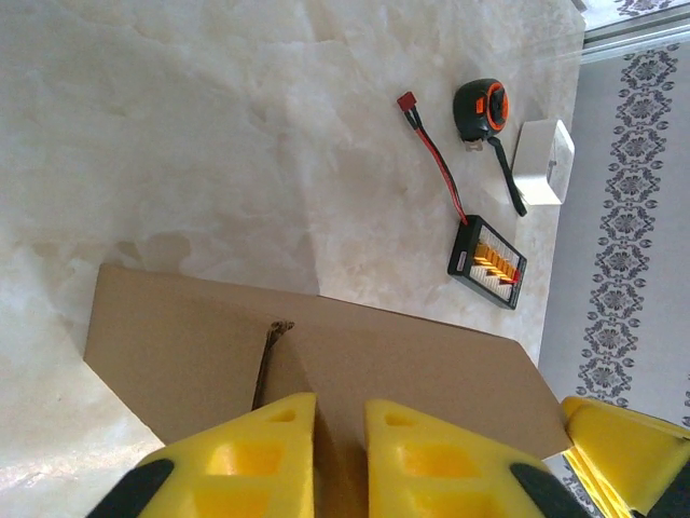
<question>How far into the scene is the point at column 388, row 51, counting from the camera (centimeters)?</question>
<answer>Looks like 35 centimeters.</answer>
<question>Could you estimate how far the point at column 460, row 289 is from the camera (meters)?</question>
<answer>Maybe 0.46 meters.</answer>
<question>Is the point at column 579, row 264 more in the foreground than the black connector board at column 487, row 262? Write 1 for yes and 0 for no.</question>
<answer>0</answer>
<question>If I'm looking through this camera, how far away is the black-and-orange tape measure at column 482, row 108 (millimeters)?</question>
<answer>Approximately 393 millimeters.</answer>
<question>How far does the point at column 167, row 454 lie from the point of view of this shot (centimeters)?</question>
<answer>7 centimeters from the camera.</answer>
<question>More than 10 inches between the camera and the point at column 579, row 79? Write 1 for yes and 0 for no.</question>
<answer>1</answer>
